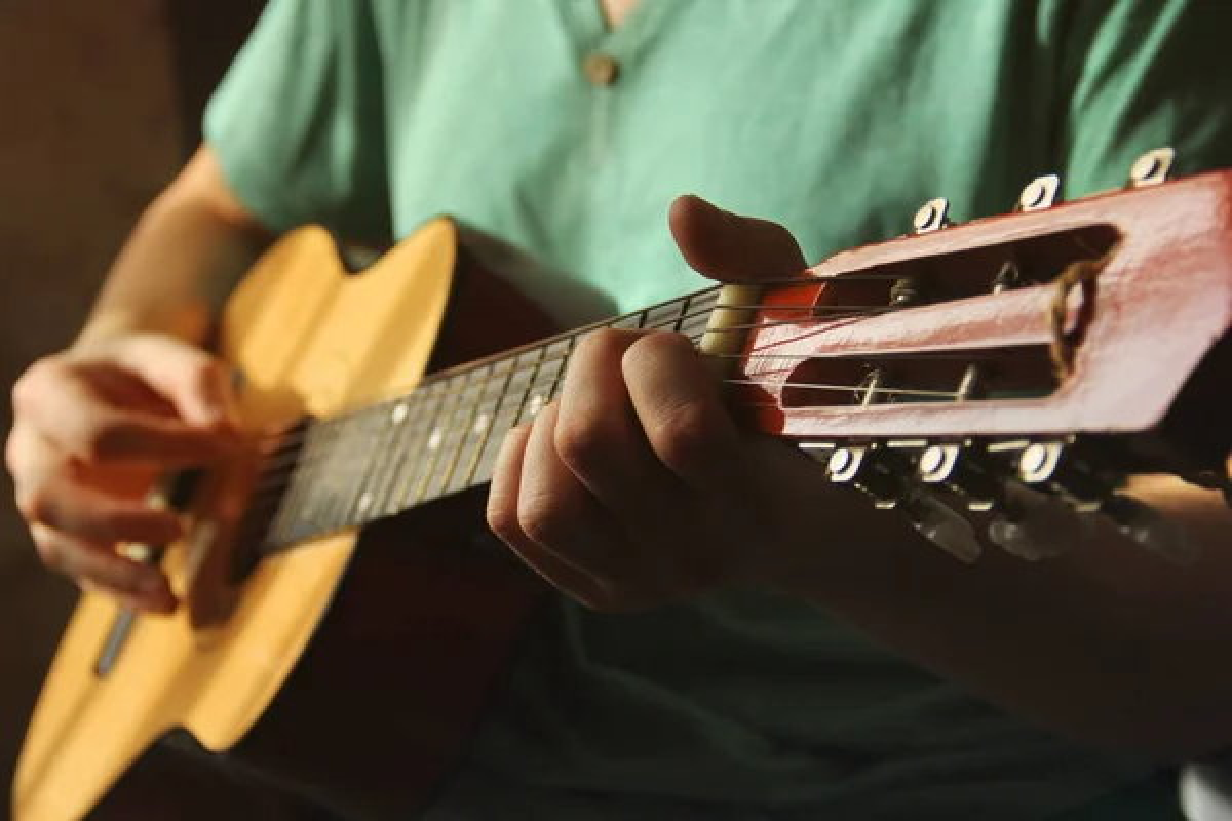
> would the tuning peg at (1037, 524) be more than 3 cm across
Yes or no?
No.
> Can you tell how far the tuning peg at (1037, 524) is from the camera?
Maybe 50.4 cm.
